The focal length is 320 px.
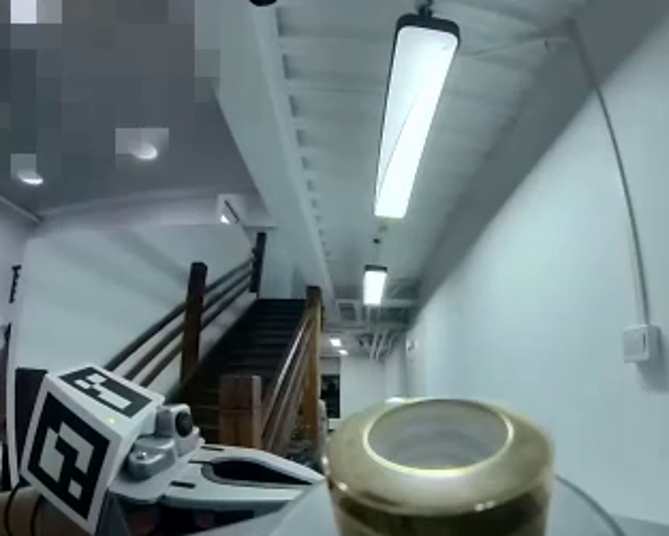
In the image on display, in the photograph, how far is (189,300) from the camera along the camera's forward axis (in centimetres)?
402.9

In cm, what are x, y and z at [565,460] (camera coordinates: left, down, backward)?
(-73.9, 61.5, -74.3)

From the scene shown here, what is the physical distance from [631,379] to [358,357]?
5.065 metres

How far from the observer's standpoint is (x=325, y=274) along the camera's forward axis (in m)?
3.651

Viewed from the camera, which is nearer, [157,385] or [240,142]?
[240,142]

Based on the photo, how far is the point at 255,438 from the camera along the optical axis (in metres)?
1.382

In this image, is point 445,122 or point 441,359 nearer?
point 445,122

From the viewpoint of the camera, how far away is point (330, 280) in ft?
13.469

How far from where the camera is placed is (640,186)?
0.608 meters

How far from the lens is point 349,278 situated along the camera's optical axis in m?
4.240

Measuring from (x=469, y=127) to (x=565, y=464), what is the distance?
169.2 centimetres

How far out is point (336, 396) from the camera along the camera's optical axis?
5.282 m

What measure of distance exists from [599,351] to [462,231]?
1722 millimetres

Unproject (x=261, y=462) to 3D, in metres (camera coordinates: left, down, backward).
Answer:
(0.059, 0.134, -0.210)

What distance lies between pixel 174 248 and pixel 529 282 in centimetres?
381.3

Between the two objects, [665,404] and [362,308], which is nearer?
[665,404]

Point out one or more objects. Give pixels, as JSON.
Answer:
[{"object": "gold cap", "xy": [437, 509]}]

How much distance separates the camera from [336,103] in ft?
5.556
